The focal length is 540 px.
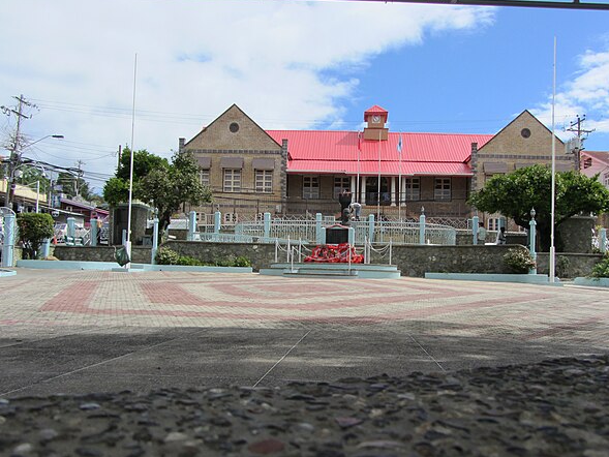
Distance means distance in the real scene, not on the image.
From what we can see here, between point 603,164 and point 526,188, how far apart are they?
2992cm

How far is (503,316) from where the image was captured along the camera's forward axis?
929 centimetres

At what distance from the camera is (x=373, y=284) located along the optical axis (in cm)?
1695

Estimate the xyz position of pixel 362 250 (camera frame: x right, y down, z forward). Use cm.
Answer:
(270, 104, 2532)

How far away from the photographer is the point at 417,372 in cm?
429

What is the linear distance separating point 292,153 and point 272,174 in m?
3.61

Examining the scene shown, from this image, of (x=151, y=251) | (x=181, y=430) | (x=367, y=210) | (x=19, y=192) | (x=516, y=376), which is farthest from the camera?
(x=19, y=192)

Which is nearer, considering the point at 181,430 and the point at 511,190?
the point at 181,430

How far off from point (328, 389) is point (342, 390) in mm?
97

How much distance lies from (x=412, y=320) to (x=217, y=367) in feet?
14.5

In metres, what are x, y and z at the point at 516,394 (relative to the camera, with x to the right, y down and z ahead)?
(1.31, 1.03, 3.34)

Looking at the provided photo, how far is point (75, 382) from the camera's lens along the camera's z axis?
4.40m

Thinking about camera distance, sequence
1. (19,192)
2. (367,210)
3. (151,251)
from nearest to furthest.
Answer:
(151,251)
(367,210)
(19,192)

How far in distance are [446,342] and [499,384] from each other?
2.84m

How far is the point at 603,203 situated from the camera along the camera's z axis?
27739 mm

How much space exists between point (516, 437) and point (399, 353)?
10.7ft

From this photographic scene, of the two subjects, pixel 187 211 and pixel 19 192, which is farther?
pixel 19 192

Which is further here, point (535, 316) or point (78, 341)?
point (535, 316)

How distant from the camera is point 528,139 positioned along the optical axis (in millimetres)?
43236

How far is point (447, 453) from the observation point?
229 centimetres

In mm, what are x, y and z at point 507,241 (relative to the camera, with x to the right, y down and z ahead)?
(11452, 729, 30501)

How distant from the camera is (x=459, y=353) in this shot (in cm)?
581

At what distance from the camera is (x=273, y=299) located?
457 inches
